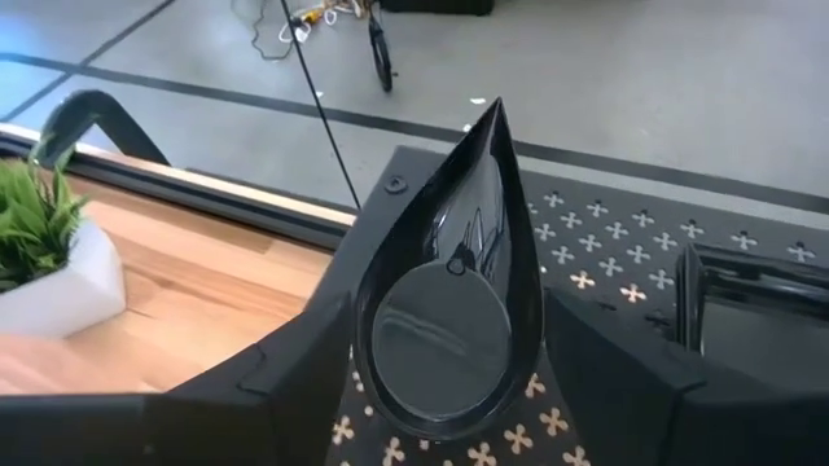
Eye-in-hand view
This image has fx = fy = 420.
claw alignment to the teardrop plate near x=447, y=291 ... left by 1 millimeter / up by 4 millimeters
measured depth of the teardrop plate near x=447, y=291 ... 107 millimeters
